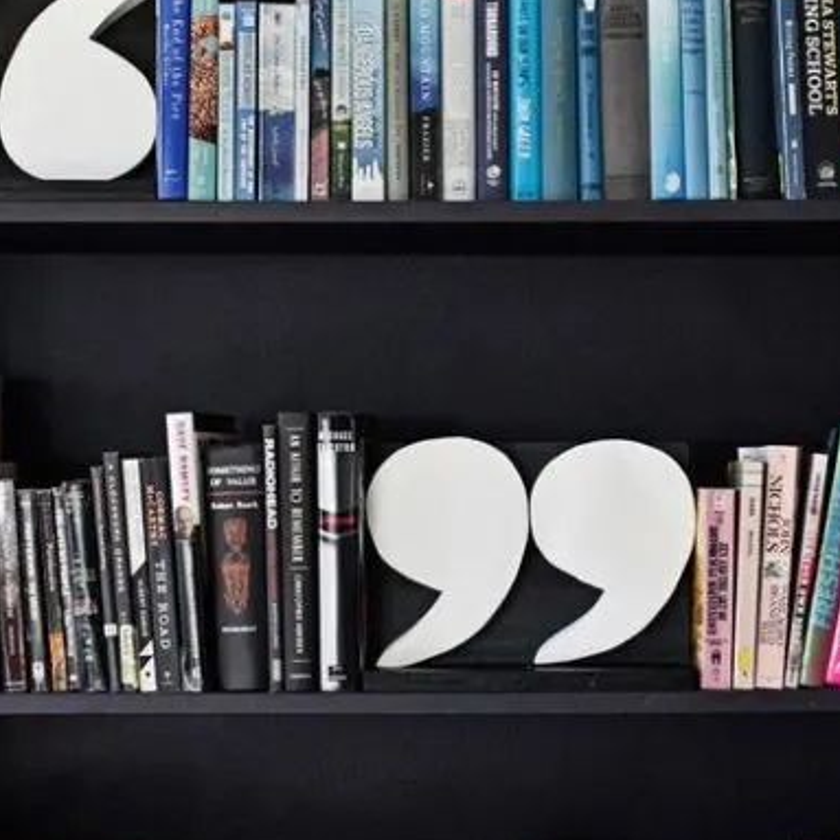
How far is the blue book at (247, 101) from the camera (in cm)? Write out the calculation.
Edge pixels: (247, 1), (244, 201)
True span: about 18.0 cm
Span in the image = sqrt((247 - 244)^2 + (201 - 1)^2) = 200 px
Focal length: about 2040 px
Depth = focal length * true span / span in the image = 2040 * 18.0 / 200 = 183.6 cm
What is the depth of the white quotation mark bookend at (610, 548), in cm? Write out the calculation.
Edge pixels: (608, 439), (608, 653)
True span: about 19.0 cm
Span in the image = 653 - 439 = 214 px
Depth = focal length * true span / span in the image = 2040 * 19.0 / 214 = 181.1 cm
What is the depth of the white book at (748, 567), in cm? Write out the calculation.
Edge pixels: (748, 447), (748, 689)
True span: about 21.1 cm
Span in the image = 689 - 447 = 242 px
Depth = focal length * true span / span in the image = 2040 * 21.1 / 242 = 177.9 cm
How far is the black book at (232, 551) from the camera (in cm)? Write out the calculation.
Edge pixels: (232, 441), (244, 692)
True span: about 22.1 cm
Span in the image = sqrt((244 - 232)^2 + (692 - 441)^2) = 251 px
Depth = focal length * true span / span in the image = 2040 * 22.1 / 251 = 179.6 cm
